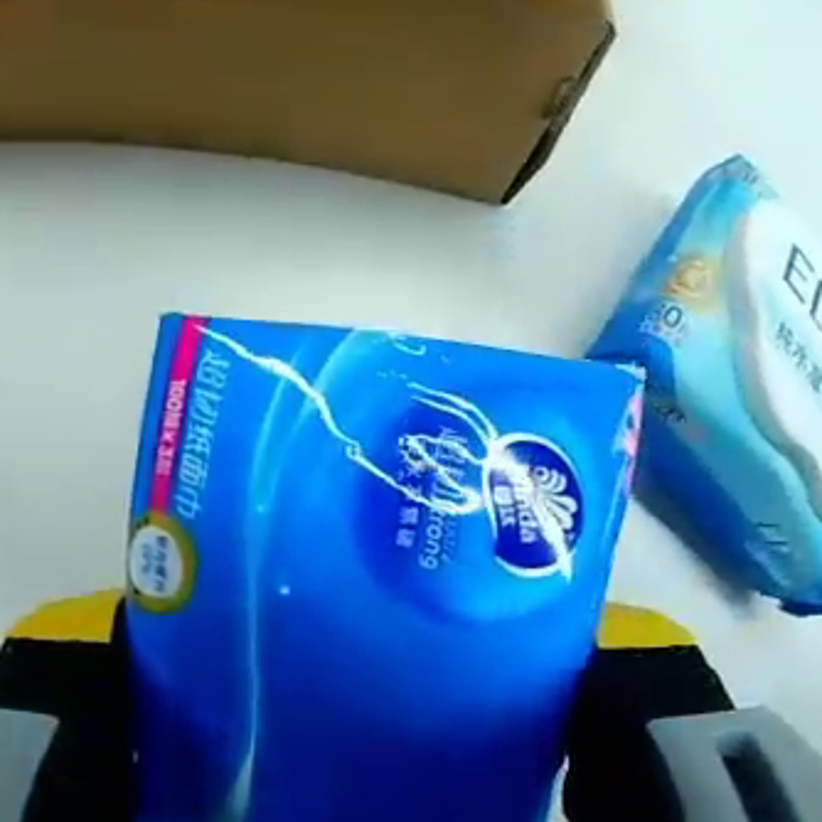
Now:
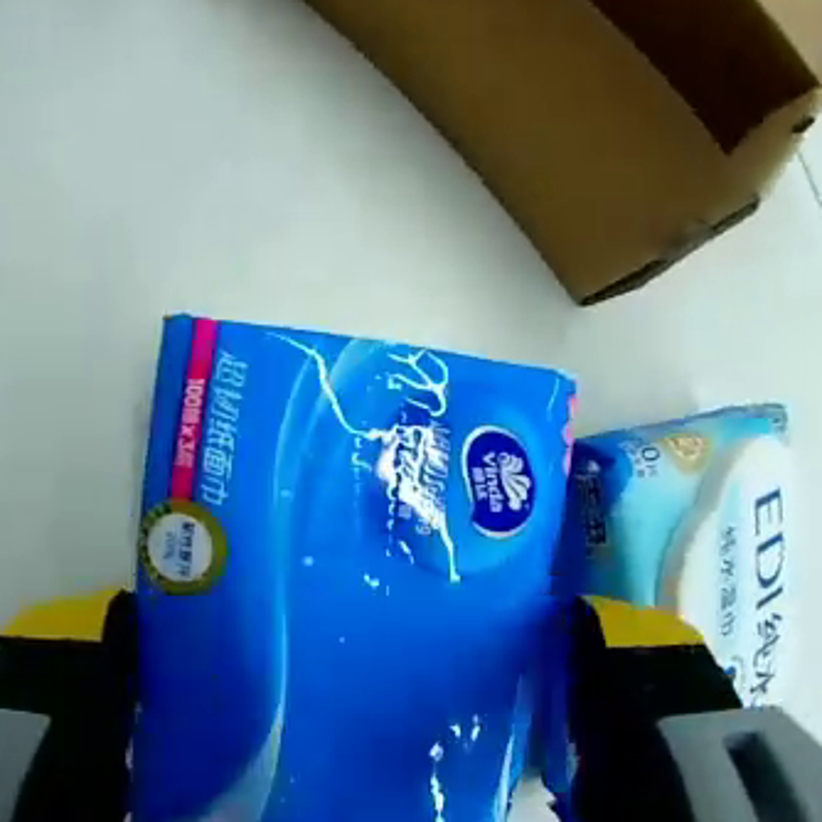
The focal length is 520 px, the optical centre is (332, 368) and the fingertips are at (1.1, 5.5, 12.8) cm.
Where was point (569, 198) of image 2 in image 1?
[422, 124]
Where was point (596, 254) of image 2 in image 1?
[486, 154]
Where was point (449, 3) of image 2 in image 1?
[165, 42]
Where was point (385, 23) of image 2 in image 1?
[124, 107]
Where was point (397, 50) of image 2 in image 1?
[155, 116]
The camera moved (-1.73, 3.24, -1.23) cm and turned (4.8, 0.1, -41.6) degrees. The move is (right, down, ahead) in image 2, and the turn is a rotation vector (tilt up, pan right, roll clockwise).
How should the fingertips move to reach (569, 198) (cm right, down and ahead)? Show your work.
Match in image 1: (422, 124)
Lens distortion: too large to triangulate
Depth: about 15.2 cm
Right of the camera: about 7.8 cm
Down from the camera: about -5.6 cm
Offset = (right, down, depth) - fingertips = (7.8, -5.6, 15.2) - (1.1, 5.5, 12.8) = (6.7, -11.1, 2.4) cm
Between the fingers? no
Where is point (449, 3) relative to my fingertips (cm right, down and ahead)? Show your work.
Match in image 1: (165, 42)
Lens distortion: too large to triangulate
Depth: about 13.7 cm
Right of the camera: about 3.8 cm
Down from the camera: about -12.1 cm
Offset = (right, down, depth) - fingertips = (3.8, -12.1, 13.7) - (1.1, 5.5, 12.8) = (2.7, -17.6, 0.9) cm
Between the fingers? no
